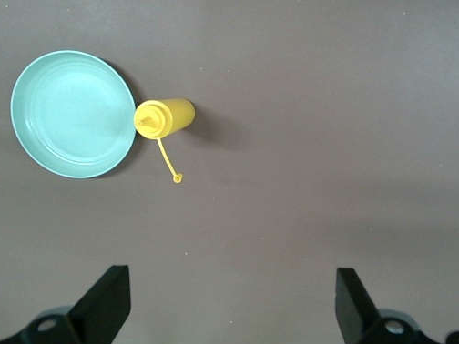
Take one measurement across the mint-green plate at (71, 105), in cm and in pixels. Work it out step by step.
Real span ~ 19.7 cm
Edge pixels: (73, 51), (73, 177)
Span in the image = 177 - 51 = 126 px
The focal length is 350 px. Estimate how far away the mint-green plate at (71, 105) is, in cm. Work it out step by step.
Depth = focal length * real span / span in the image = 350 * 19.7 / 126 = 54.7 cm
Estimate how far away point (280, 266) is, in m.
0.604
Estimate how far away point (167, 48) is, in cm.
54.3
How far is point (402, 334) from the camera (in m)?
0.100
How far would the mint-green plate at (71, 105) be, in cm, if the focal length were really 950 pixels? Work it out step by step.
Depth = focal length * real span / span in the image = 950 * 19.7 / 126 = 148.5 cm
